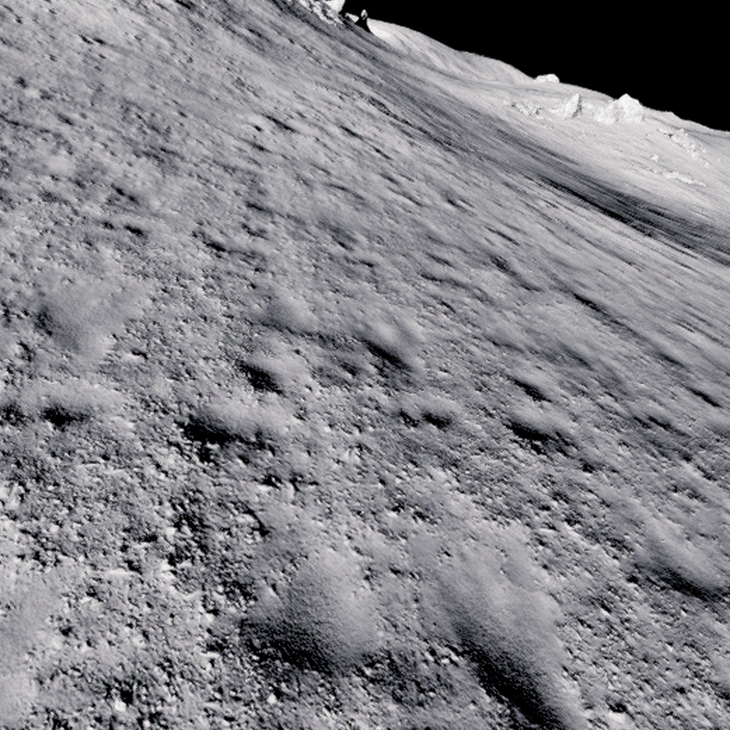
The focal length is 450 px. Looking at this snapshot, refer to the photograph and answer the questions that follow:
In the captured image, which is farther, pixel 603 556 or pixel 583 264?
pixel 583 264

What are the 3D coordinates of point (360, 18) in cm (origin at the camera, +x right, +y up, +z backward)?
(-54, 4987, -6138)

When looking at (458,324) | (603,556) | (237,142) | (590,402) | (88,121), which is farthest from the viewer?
(237,142)

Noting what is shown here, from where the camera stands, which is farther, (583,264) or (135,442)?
(583,264)

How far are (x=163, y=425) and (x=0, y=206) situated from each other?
517 centimetres

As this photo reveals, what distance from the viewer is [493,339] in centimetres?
786

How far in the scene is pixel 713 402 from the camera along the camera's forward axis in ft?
27.1

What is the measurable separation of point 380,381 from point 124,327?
10.9 ft

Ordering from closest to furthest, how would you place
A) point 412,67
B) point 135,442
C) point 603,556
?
point 135,442, point 603,556, point 412,67

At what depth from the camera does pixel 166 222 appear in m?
7.98

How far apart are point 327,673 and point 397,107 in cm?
2618

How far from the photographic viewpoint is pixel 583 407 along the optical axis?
7.00m

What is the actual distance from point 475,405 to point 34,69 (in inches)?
571

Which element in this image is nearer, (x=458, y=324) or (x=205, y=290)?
(x=205, y=290)

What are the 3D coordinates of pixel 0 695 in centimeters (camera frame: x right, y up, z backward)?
(-224, -202, -300)

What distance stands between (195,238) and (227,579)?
5897 mm

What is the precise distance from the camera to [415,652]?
148 inches

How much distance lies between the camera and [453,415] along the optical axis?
6.04 meters

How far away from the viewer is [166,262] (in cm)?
702

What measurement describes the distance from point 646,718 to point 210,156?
40.8ft

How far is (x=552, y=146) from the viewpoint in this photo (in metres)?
38.2

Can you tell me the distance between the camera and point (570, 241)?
46.8 feet

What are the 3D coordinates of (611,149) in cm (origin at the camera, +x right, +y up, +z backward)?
(2439, 2136, -4198)
